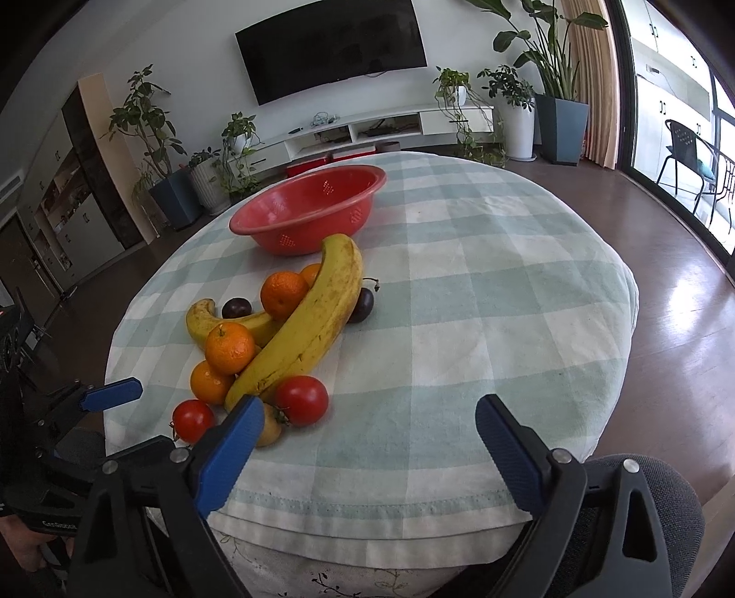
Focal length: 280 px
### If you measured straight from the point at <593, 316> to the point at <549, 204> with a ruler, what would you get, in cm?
20.9 centimetres

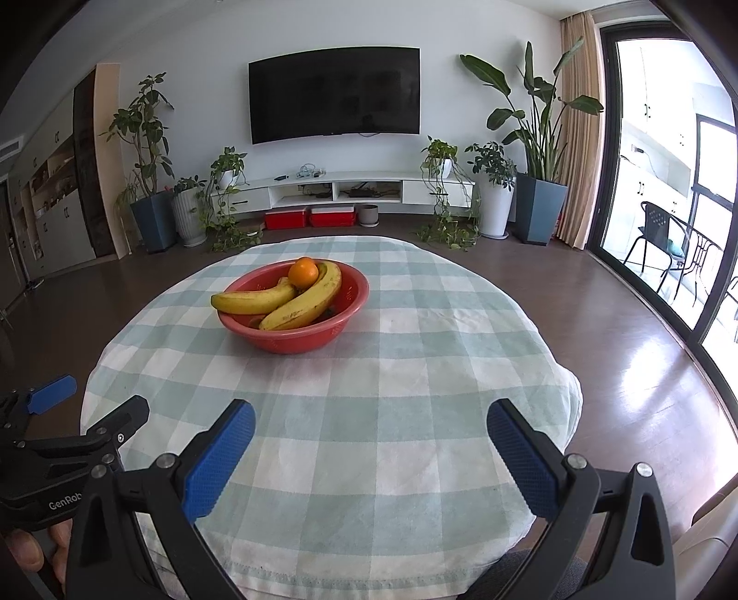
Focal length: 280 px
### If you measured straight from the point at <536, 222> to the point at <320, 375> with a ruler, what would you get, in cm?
220.5 centimetres

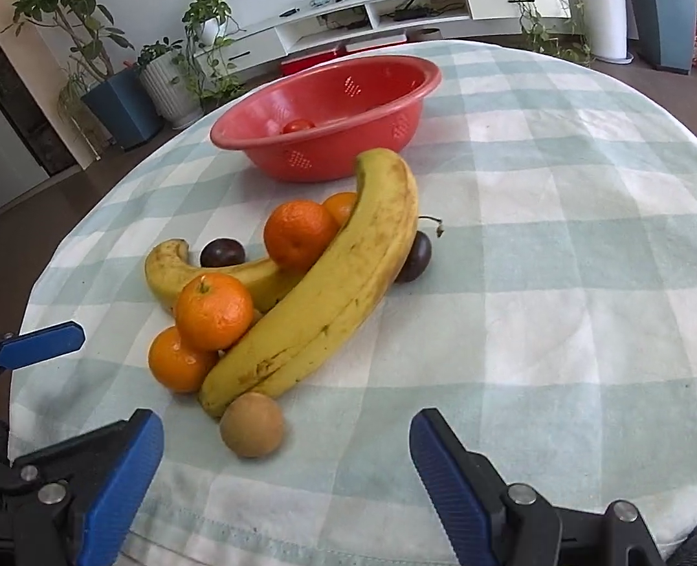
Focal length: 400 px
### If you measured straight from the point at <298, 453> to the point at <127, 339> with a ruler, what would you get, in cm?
15.8 centimetres

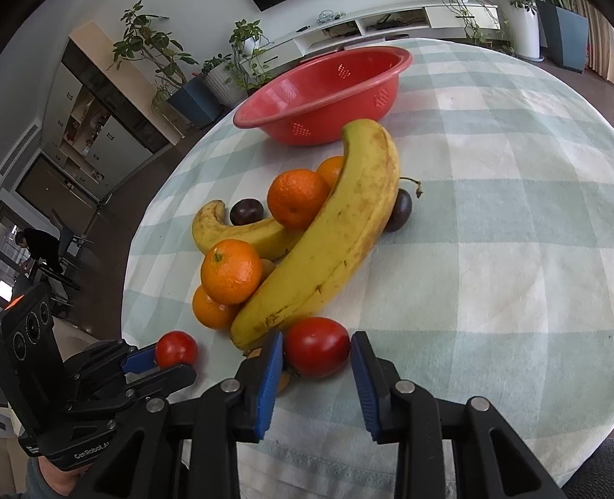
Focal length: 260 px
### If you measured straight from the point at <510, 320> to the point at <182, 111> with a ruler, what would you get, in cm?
287.5 centimetres

